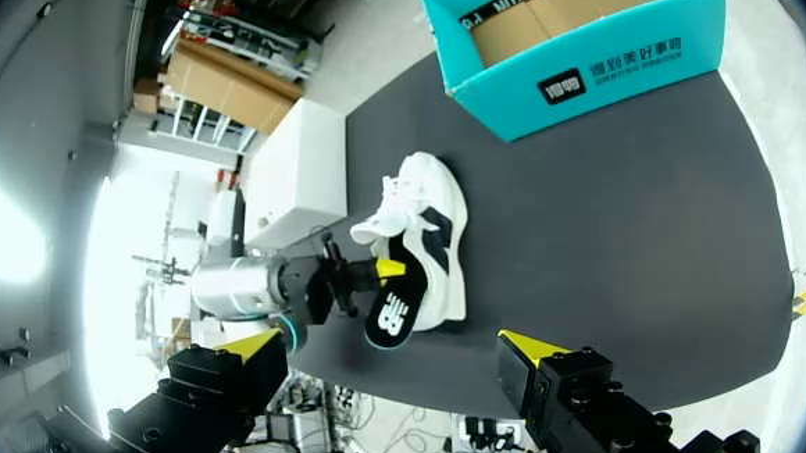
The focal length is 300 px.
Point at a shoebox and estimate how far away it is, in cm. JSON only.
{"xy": [577, 14], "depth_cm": 31.8}
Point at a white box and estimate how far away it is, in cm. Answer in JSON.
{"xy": [296, 196], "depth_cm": 59.9}
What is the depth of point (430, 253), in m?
0.408
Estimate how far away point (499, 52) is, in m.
0.428
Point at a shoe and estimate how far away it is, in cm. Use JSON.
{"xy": [423, 209], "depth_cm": 43.8}
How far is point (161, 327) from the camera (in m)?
3.114
